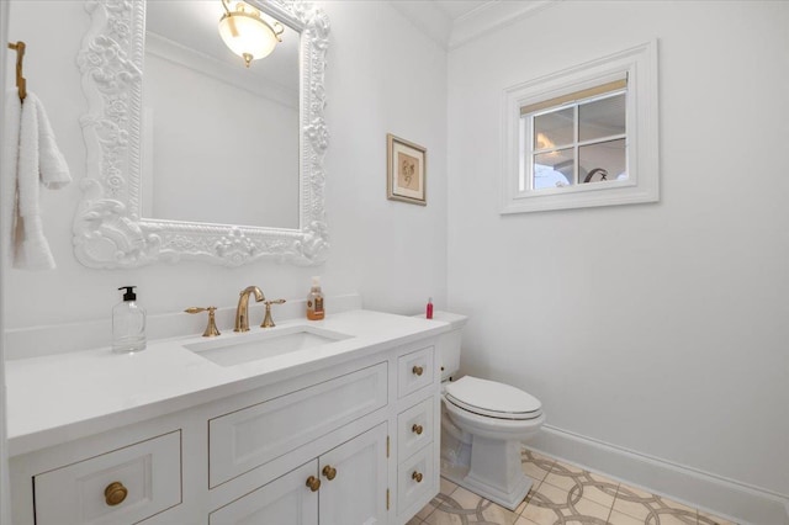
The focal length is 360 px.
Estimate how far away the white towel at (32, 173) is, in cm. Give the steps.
Edge pixels: (35, 94), (34, 269)
Physical size ≈ 28.3 cm
Size in pixels = √((35 - 34)² + (269 - 94)²) = 175 px
Distance = focal length × physical size / size in pixels = 360 × 28.3 / 175 = 58.2 cm
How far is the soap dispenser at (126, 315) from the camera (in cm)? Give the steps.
Edge pixels: (128, 285), (128, 352)
Physical size ≈ 19.3 cm
Size in pixels = 352 - 285 = 67 px
Distance = focal length × physical size / size in pixels = 360 × 19.3 / 67 = 103.7 cm
